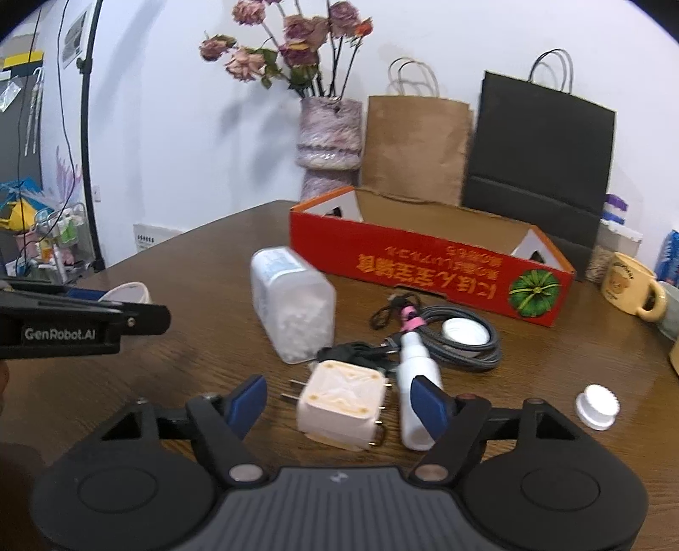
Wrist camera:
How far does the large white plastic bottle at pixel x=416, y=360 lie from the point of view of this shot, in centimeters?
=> about 20.6 cm
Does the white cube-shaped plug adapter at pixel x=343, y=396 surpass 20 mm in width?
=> yes
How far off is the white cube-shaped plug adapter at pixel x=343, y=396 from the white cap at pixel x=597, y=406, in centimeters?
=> about 20.3 cm
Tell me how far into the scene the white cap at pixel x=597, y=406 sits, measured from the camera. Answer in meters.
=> about 0.176 m
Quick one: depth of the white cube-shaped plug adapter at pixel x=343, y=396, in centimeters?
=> about 16.6 cm
